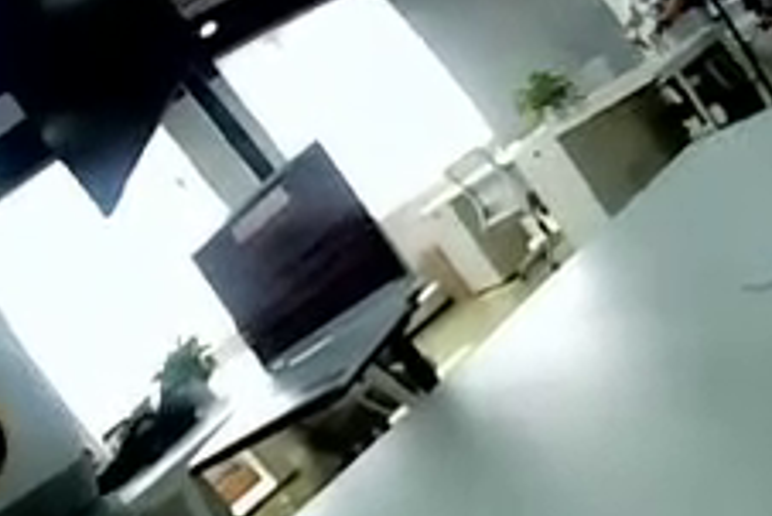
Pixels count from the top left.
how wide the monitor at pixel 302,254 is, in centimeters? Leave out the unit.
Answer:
21.1
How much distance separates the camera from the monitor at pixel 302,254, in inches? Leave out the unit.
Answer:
40.8
